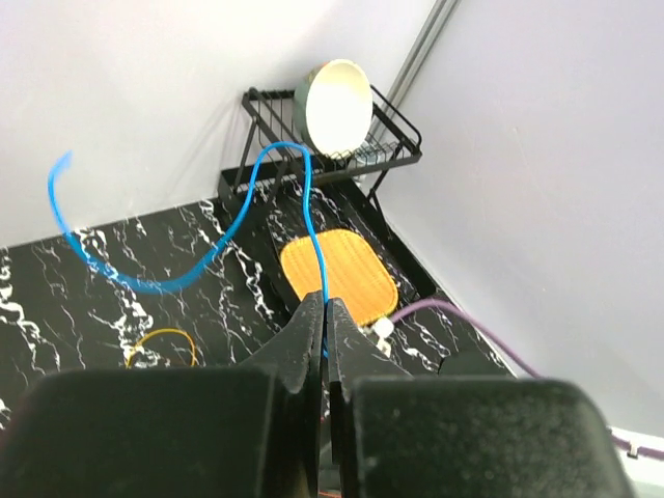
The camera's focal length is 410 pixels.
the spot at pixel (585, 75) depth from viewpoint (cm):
63.2
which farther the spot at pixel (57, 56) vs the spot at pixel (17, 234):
spot at pixel (17, 234)
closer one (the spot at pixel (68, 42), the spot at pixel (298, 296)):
spot at pixel (68, 42)
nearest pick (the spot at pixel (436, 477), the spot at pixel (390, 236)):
spot at pixel (436, 477)
